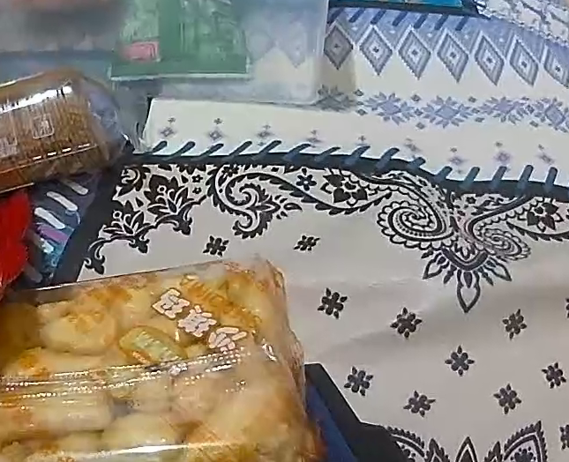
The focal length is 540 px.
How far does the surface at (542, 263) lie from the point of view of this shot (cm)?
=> Roughly 14.6 centimeters from the viewpoint.
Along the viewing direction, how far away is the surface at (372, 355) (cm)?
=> Around 13.4 centimeters.
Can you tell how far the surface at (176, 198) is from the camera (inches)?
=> About 6.6 inches.
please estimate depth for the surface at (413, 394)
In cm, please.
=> Around 12.8 centimeters.
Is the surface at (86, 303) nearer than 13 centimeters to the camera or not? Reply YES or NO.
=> YES
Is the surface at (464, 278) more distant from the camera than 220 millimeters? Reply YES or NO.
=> NO
